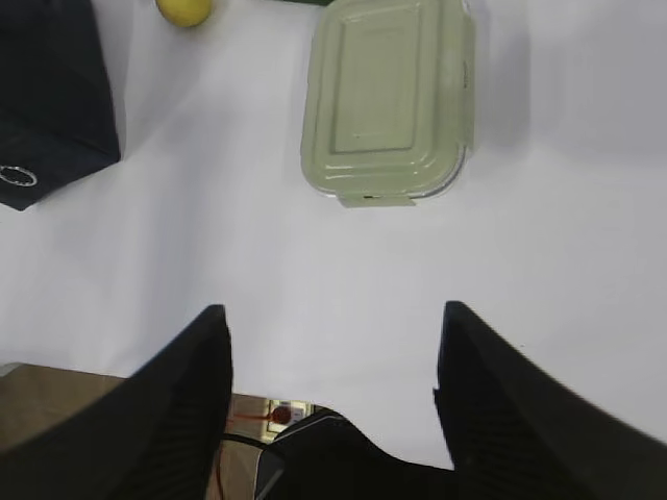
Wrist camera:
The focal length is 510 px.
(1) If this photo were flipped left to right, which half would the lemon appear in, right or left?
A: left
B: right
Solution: B: right
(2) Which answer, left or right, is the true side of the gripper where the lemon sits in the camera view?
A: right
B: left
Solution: B: left
